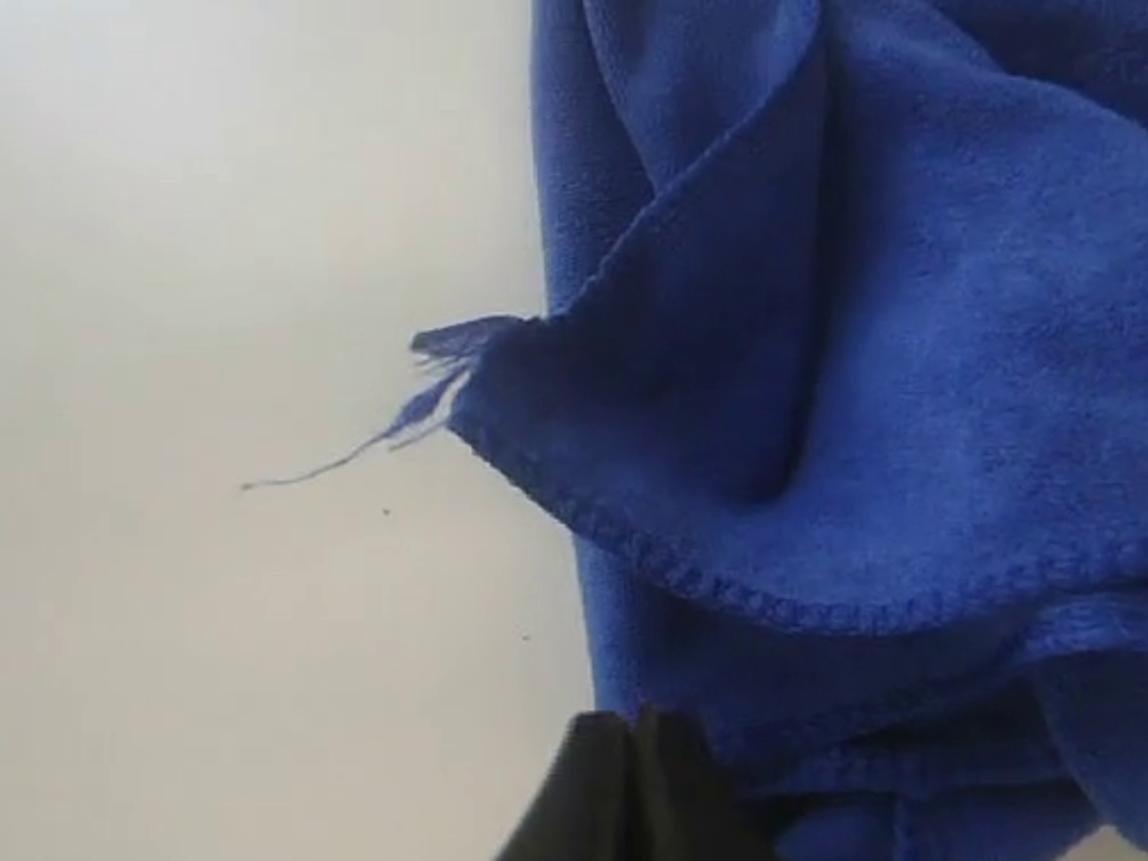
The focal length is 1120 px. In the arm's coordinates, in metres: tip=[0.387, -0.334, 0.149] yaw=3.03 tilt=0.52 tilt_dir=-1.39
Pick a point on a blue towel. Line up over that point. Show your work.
Blue towel: at (925, 399)
Spot straight below the gripper: (718, 724)
Gap right in the picture ≈ 0.041 m
Gap up in the picture ≈ 0.059 m
Picture right, in the arm's axes = (cos(yaw), sin(yaw)) = (cos(3.03), sin(3.03)) = (-0.994, 0.111)
Picture up, in the arm's axes = (-sin(yaw), cos(yaw)) = (-0.111, -0.994)
Move = gap right · picture right + gap up · picture up = 0.041 · (-0.994, 0.111) + 0.059 · (-0.111, -0.994) = (-0.047, -0.054) m
New position = tip + move = (0.387, -0.334) + (-0.047, -0.054) = (0.340, -0.388) m
Distance to move = √((-0.047)² + (-0.054)²) = 0.072 m
Lined up to begin with (within 0.02 m)? 0.072 ≥ 0.02, so no
